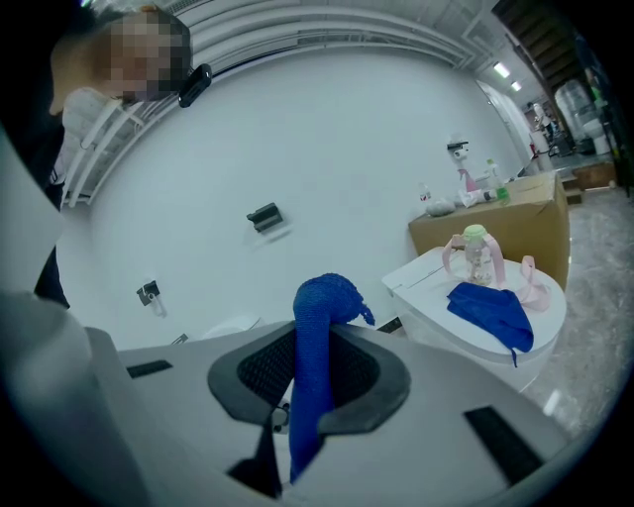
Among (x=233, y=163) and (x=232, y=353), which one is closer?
(x=232, y=353)

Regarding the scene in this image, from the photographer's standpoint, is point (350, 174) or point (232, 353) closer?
point (232, 353)

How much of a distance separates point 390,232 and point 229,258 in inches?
41.05

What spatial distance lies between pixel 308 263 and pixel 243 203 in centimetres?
55.2

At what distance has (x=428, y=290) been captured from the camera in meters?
0.456

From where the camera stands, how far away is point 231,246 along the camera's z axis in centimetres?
86.1

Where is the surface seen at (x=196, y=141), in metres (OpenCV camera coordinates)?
(-0.902, -0.838, 0.811)

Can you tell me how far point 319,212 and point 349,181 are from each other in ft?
0.915

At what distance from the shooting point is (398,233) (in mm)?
903

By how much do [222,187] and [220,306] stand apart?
78.8 cm

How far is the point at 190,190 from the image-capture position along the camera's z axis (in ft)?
2.727

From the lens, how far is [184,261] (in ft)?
2.787

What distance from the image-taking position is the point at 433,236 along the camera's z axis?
70.9cm

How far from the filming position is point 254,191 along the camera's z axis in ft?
2.799

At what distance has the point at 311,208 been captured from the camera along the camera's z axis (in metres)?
0.873

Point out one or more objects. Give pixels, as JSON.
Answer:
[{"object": "cloth", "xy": [317, 328]}]

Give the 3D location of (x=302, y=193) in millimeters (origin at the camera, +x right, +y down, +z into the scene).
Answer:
(-70, -342, 868)

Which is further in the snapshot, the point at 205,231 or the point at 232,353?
the point at 205,231
